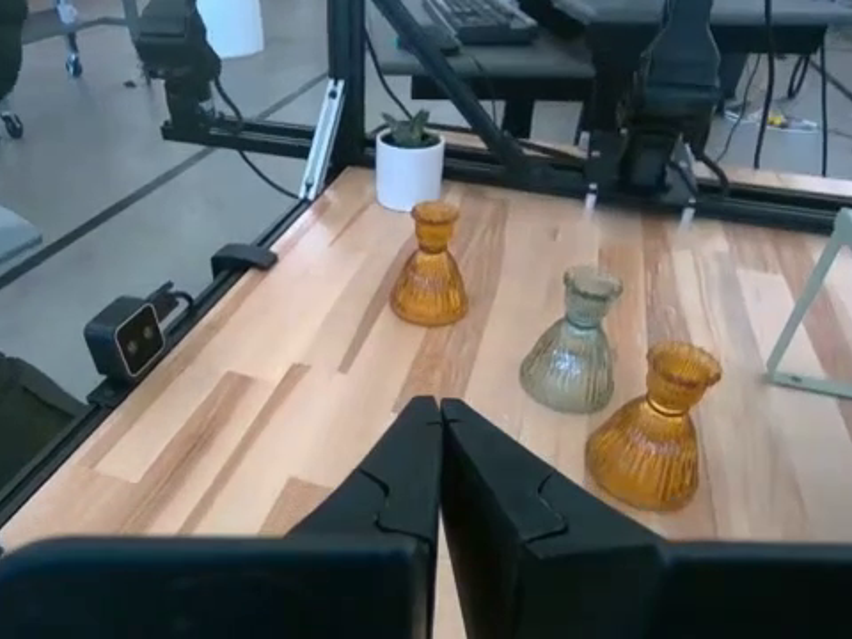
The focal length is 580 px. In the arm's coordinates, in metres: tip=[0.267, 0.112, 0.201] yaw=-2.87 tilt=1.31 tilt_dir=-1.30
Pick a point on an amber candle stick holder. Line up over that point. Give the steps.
Amber candle stick holder: at (641, 449)
Where the gripper would land: below the picture
Gap right in the picture ≈ 0.143 m
Gap up in the picture ≈ 0.155 m
Picture right, in the arm's axes = (cos(yaw), sin(yaw)) = (cos(-2.87), sin(-2.87)) = (-0.963, -0.268)
Picture up, in the arm's axes = (-sin(yaw), cos(yaw)) = (0.268, -0.963)
Move = gap right × picture right + gap up × picture up = 0.143 × (-0.963, -0.268) + 0.155 × (0.268, -0.963) = (-0.096, -0.188) m
New position = tip + move = (0.267, 0.112) + (-0.096, -0.188) = (0.171, -0.076) m
Distance to move = √((-0.096)² + (-0.188)²) = 0.211 m
Lined up before moving (within 0.02 m)? 0.211 ≥ 0.02, so no
